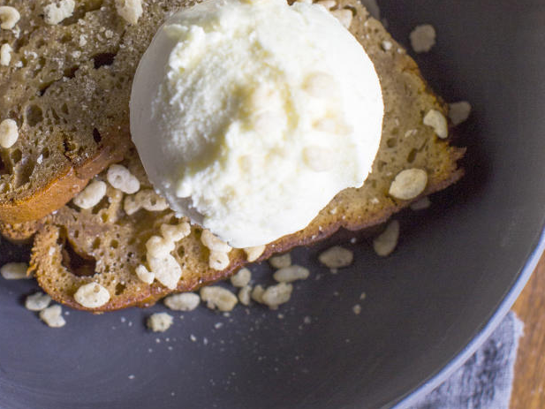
Can you estimate how far the toasted bread slice at 143,210 is from the scoop of vanilla ice cream at 254,113 in millimeters? Leave out the unit.
Answer: 55
Give me the width of the scoop of vanilla ice cream, please. In millimeters, please. Leave out the unit.
Answer: 50
From where the camera stands, is the toasted bread slice at 143,210 or the scoop of vanilla ice cream closer?
Answer: scoop of vanilla ice cream
